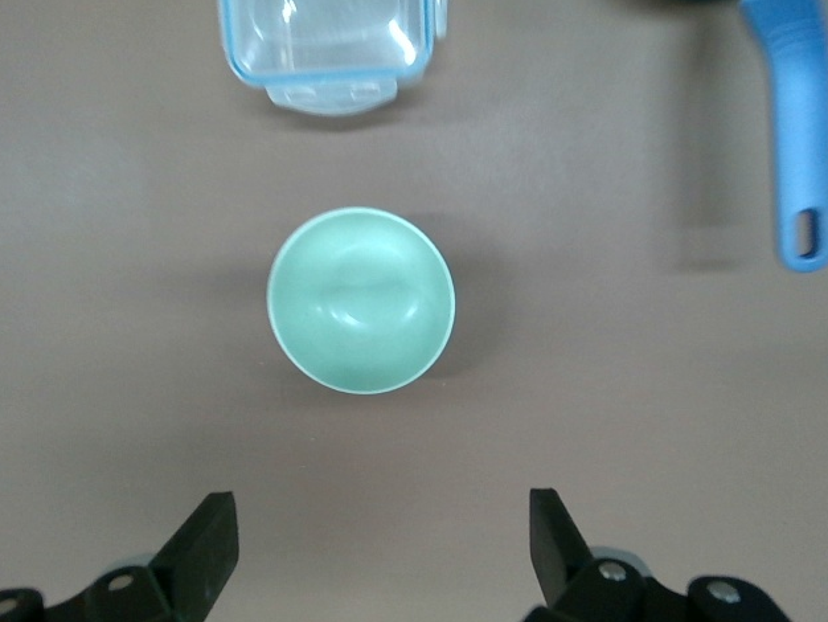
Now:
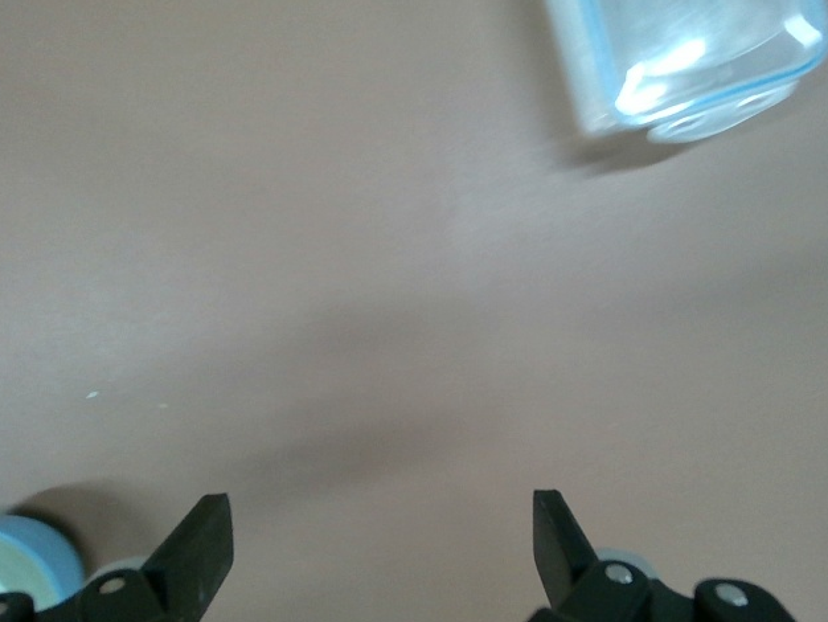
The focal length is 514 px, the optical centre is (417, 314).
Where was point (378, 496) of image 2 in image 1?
[43, 369]
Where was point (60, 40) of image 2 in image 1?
out of view
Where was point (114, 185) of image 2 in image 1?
out of view
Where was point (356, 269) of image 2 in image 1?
[48, 156]
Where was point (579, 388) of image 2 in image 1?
[231, 320]
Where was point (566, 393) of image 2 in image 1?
[219, 322]
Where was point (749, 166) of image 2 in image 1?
[422, 155]
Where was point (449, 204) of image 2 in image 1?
[140, 117]
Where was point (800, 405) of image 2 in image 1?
[423, 389]
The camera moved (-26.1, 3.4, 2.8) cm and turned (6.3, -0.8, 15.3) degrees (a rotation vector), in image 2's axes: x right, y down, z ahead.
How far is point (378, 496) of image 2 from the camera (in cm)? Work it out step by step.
Match in image 1: (43, 369)
Lens distortion: small
Without the rotation = (43, 369) rotated by (-6.3, 0.8, -15.3) degrees = (79, 524)
Parallax in x = 79 - 378 = -299 px
Pixels from centre = 79 - 417 = -338 px
Depth = (focal length · move right - pixels from centre · move ahead) / parallax = (514 · (-26.1) - (-338) · 2.8) / (-299) = (-13415.4 - (-946.4)) / (-299) = -12469 / (-299) = 41.7 cm
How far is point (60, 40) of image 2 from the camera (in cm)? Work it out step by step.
Match in image 1: out of view, so can't triangulate
Estimated depth ≈ 37.8 cm
